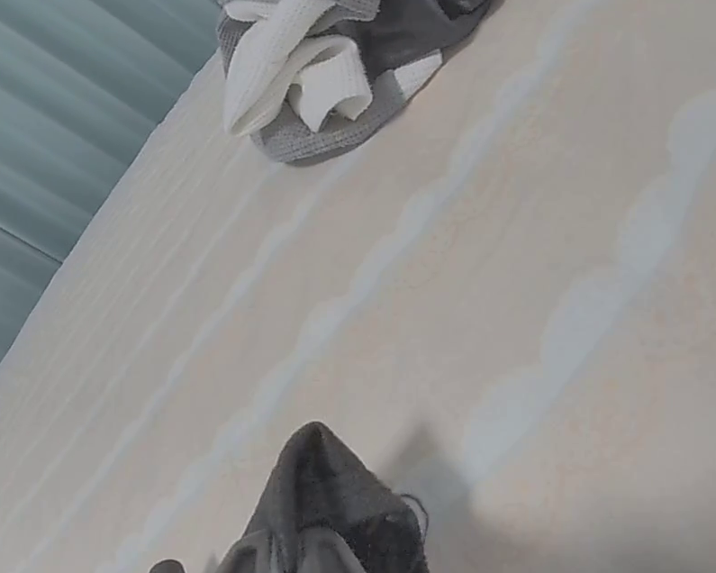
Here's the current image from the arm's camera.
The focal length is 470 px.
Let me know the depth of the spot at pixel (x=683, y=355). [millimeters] 88 mm.
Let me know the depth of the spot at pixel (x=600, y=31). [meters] 0.149 m.
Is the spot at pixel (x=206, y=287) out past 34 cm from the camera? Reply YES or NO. NO.
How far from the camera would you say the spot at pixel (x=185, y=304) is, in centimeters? 27.7 cm.
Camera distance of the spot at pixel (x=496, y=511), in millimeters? 98 mm.
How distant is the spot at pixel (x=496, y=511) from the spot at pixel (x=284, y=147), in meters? 0.205 m.
